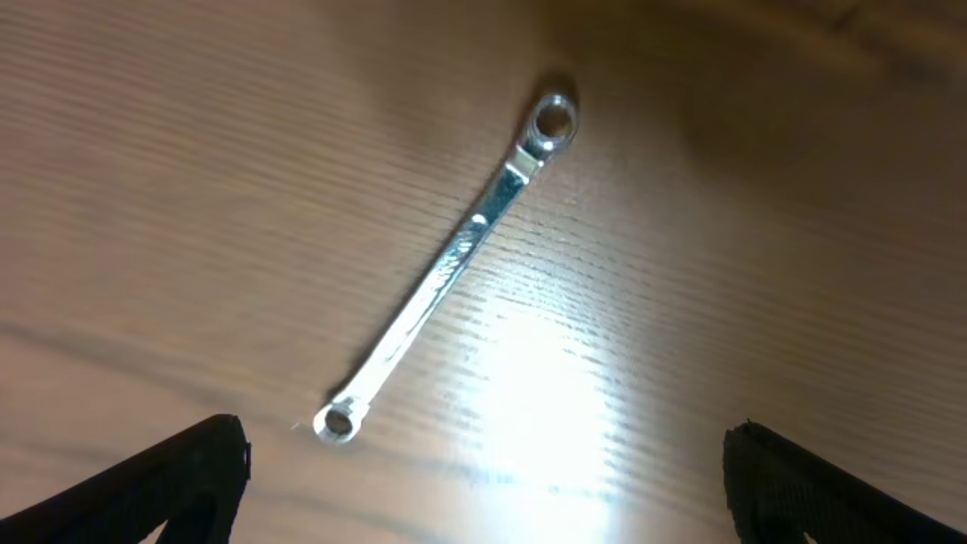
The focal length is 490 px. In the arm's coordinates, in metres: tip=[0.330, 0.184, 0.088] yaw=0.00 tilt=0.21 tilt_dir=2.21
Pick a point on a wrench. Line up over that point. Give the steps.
Wrench: at (549, 129)
Where the gripper would land: (518, 286)
Offset right in the image ≈ 0.010 m
Offset up in the image ≈ 0.059 m
Image right, in the arm's axes = (cos(yaw), sin(yaw)) = (cos(0.00), sin(0.00)) = (1.000, 0.000)
Image up, in the arm's axes = (-sin(yaw), cos(yaw)) = (0.000, 1.000)
Move = offset right · image right + offset up · image up = 0.010 · (1.000, 0.000) + 0.059 · (0.000, 1.000) = (0.010, 0.059) m
Target = tip + move = (0.330, 0.184) + (0.010, 0.059) = (0.340, 0.243) m
Distance to move = √(0.010² + 0.059²) = 0.060 m
Lined up to begin with (within 0.02 m)? 0.060 ≥ 0.02, so no
